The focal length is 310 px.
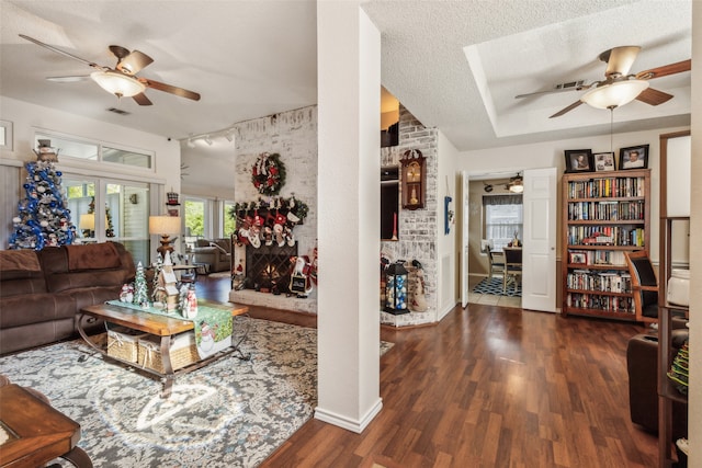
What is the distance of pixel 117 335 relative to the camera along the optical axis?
2.68m

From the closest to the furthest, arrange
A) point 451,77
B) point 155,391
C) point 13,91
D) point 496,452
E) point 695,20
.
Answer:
point 695,20 → point 496,452 → point 155,391 → point 451,77 → point 13,91

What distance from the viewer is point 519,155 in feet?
16.0

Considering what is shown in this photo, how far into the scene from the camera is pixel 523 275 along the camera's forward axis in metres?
4.78

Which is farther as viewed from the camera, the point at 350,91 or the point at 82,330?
the point at 82,330

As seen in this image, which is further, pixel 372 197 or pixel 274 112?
pixel 274 112

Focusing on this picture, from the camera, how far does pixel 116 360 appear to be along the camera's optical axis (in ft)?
8.89

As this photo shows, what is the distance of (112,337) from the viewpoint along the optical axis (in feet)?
8.96

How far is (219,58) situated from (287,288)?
121 inches

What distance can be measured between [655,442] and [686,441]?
2.02ft

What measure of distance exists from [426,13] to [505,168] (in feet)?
11.8

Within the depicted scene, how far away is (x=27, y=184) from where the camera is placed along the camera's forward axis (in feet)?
13.8

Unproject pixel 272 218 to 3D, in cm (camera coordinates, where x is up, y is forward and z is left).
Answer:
(23, 479, 119)

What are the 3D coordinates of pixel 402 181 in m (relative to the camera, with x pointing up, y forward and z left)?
(0.71, 4.23, -0.69)

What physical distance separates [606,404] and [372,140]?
2383 millimetres

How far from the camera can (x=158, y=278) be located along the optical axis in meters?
2.85

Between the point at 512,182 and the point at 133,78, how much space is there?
669 centimetres

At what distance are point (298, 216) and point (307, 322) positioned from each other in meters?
1.51

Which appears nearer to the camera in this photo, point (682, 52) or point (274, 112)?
point (682, 52)

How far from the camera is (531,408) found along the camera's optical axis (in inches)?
83.0

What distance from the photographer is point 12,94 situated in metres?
4.25

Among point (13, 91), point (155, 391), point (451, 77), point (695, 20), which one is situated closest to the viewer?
point (695, 20)

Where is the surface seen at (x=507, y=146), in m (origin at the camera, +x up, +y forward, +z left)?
(1.37, 4.93, -2.45)
